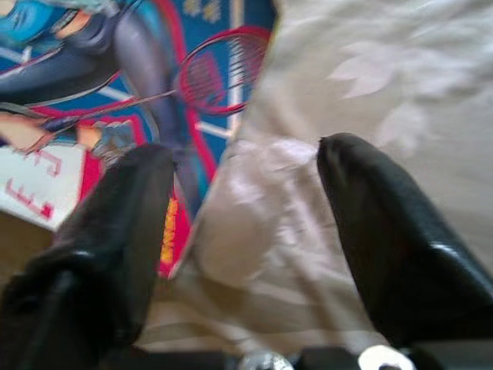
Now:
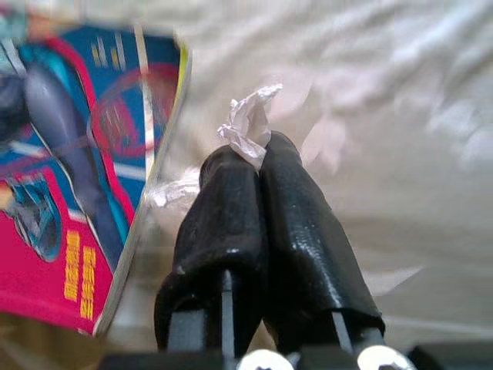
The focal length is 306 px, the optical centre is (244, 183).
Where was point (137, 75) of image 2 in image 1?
[229, 33]
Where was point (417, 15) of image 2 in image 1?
out of view
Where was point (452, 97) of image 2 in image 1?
out of view
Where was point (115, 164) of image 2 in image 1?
[199, 119]
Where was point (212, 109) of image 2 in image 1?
[296, 79]
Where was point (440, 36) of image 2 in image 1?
out of view
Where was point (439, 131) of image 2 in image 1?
out of view
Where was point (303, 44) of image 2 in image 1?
[393, 23]
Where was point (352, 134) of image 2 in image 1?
[431, 123]
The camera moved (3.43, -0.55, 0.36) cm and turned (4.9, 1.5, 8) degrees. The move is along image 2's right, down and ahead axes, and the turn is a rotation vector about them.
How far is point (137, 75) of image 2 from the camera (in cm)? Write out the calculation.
Same point in image 1: (229, 33)
Lens distortion: small
Without the rotation = (229, 33) rotated by (-4.9, -1.5, -8) degrees = (203, 68)
Parallax in x = 203 - 137 = 66 px
Pixels from centre = 203 - 244 = -41 px
Depth = (focal length * move right - pixels from centre * move ahead) / parallax = (306 * 3.43 - (-41) * 0.36) / 66 = (1049.58 - (-14.76)) / 66 = 1064.34 / 66 = 16.1 cm
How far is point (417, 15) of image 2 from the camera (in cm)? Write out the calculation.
Same point in image 1: out of view, so can't triangulate
Depth: about 19.3 cm
